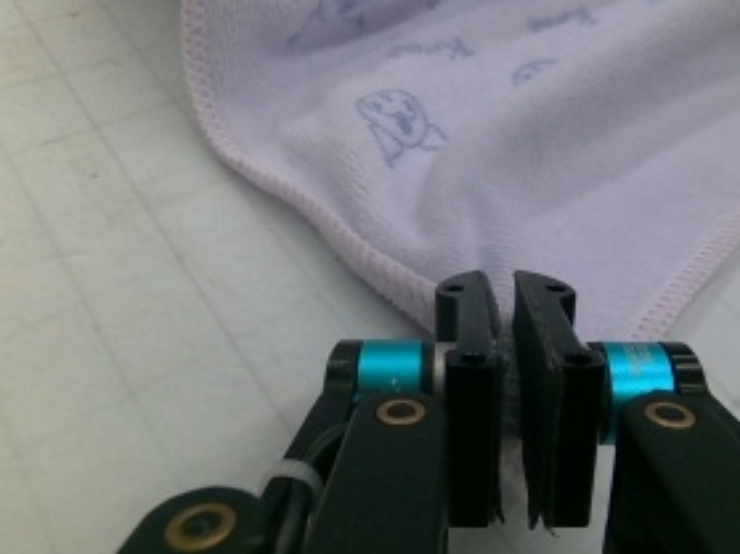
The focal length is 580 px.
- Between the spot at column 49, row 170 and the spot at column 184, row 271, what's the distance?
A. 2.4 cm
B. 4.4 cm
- B.
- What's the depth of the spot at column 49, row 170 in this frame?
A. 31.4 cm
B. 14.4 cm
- B.
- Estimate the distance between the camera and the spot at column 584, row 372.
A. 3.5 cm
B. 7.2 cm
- B.
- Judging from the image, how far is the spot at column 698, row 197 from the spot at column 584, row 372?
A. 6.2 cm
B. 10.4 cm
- B.
